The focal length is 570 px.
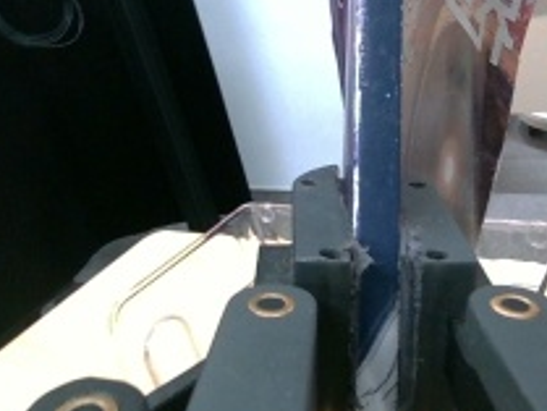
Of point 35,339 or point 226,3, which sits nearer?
point 35,339

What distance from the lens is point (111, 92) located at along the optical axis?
68.84 inches

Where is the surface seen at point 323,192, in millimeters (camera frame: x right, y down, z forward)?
(9, -2, 102)

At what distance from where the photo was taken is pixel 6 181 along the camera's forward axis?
1556 millimetres

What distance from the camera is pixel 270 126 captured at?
6.414 feet

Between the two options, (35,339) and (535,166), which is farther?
(535,166)

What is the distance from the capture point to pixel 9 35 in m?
1.51

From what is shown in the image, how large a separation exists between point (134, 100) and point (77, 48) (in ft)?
0.78

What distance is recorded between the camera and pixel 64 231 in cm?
170.2

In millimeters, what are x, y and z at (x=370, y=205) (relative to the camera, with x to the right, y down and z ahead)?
(14, 0, 82)

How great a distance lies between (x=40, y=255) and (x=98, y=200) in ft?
0.76

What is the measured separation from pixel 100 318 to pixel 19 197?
3.538ft

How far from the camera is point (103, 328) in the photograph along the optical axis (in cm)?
61.6

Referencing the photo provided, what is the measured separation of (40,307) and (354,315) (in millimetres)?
1744

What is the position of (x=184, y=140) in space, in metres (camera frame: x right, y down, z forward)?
(-0.279, -0.209, 1.819)

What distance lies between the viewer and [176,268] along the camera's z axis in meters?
0.40

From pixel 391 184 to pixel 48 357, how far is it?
0.59 meters

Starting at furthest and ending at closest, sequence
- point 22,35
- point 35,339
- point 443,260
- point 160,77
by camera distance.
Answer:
point 160,77, point 22,35, point 35,339, point 443,260

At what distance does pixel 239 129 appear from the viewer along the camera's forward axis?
2.04m

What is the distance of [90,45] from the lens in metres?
1.68

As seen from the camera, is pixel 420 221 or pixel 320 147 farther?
pixel 320 147

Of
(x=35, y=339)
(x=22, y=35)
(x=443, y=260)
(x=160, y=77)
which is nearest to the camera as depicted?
(x=443, y=260)

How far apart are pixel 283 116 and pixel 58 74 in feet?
2.30
